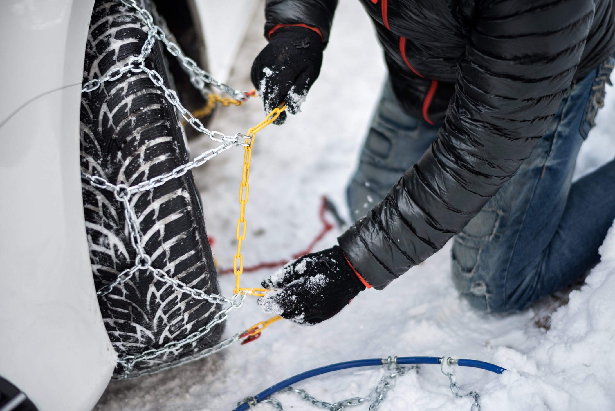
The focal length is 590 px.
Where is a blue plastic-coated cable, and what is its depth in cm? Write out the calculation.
Location: (480, 365)
Opposite edges: (457, 360), (505, 370)
Span in pixels = √((505 - 457)² + (370 - 360)²) = 49 px
Actual span ≈ 7.7 cm
Depth = focal length · actual span / span in pixels = 590 · 7.7 / 49 = 92.7 cm
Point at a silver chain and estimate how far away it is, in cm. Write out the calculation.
Location: (185, 342)
Opposite edges: (120, 376), (243, 302)
Span in pixels = √((243 - 120)² + (376 - 302)²) = 144 px
Actual span ≈ 21.6 cm
Depth = focal length · actual span / span in pixels = 590 · 21.6 / 144 = 88.5 cm
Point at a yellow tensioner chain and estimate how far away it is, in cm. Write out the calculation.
Location: (245, 193)
Opposite edges: (236, 293), (271, 110)
Span in pixels = √((271 - 236)² + (293 - 110)²) = 186 px
Actual span ≈ 28.0 cm
Depth = focal length · actual span / span in pixels = 590 · 28.0 / 186 = 88.8 cm
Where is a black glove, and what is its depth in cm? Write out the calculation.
Location: (312, 287)
Opposite edges: (260, 305), (355, 273)
Span in pixels = √((355 - 260)² + (305 - 273)²) = 100 px
Actual span ≈ 15.0 cm
Depth = focal length · actual span / span in pixels = 590 · 15.0 / 100 = 88.5 cm
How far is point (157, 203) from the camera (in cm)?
81.3
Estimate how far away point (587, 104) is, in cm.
96.2
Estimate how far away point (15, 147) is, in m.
0.68
